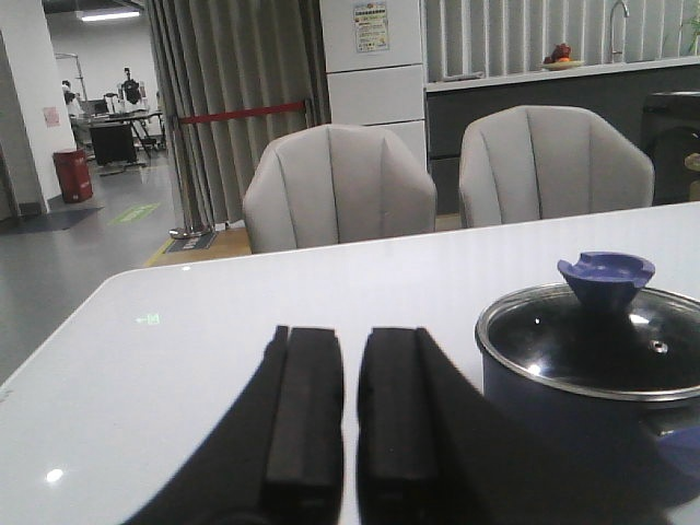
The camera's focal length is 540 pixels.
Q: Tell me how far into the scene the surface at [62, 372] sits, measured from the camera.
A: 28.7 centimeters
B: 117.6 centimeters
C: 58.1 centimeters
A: C
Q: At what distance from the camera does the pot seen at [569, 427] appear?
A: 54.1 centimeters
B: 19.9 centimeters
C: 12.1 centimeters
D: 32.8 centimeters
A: D
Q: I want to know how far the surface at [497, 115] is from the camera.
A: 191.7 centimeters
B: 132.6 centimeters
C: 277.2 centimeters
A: B
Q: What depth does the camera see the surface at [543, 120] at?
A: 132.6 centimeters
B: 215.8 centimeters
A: A
